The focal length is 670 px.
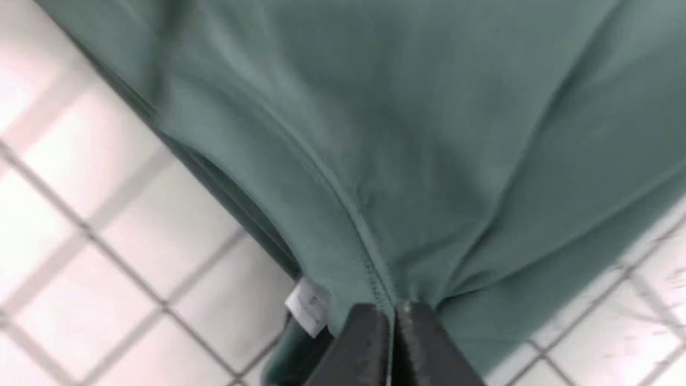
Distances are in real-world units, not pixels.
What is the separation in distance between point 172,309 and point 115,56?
0.340ft

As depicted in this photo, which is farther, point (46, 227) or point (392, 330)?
point (46, 227)

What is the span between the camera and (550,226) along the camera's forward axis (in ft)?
0.84

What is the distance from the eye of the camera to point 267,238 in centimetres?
27.3

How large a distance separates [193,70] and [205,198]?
0.179 ft

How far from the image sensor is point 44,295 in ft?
0.92

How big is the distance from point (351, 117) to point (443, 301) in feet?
0.27

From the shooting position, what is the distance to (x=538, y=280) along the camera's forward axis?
26.7 centimetres

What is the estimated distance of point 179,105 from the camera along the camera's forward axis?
250 mm

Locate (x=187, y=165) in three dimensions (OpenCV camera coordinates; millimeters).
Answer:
(-62, -11, 271)

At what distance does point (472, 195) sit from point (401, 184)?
0.089ft

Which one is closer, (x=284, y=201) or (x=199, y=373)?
(x=284, y=201)

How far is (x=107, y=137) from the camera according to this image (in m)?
0.27

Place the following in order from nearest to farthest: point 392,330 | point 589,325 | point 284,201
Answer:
point 392,330, point 284,201, point 589,325

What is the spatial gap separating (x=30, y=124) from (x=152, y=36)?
63mm

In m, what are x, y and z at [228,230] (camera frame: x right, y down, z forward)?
(-0.047, 0.016, 0.278)

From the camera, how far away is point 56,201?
0.28 meters

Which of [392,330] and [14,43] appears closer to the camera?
[392,330]

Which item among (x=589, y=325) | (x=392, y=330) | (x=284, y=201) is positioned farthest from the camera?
(x=589, y=325)

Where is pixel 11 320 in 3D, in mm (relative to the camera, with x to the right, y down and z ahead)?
(-134, 52, 282)

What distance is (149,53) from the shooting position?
0.837ft

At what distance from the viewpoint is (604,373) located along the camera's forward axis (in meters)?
0.28

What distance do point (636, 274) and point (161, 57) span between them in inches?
8.32
